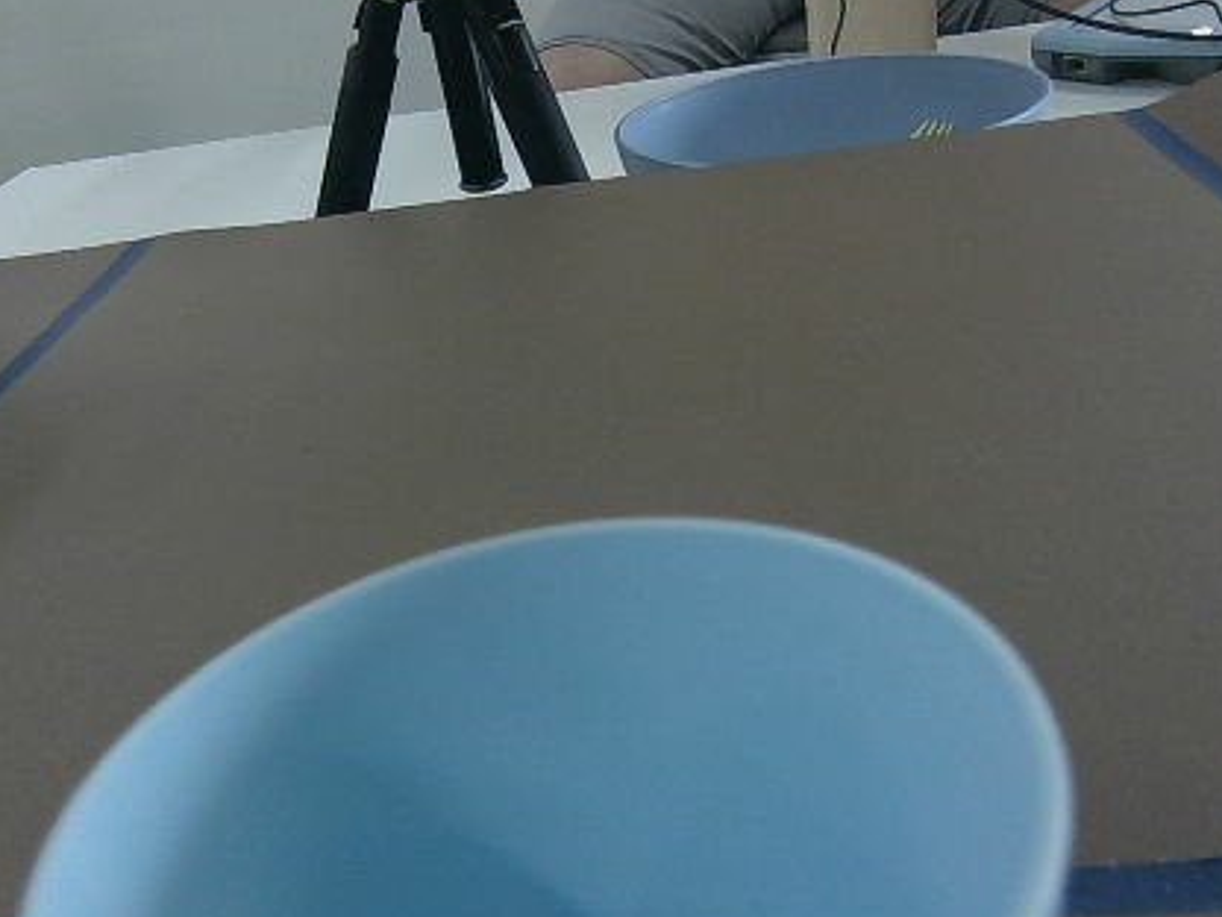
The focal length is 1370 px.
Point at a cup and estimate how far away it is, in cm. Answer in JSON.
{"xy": [559, 862], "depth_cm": 14.2}
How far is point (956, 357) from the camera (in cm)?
35.7
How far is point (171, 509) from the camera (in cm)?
34.9
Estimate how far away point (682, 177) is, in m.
0.536
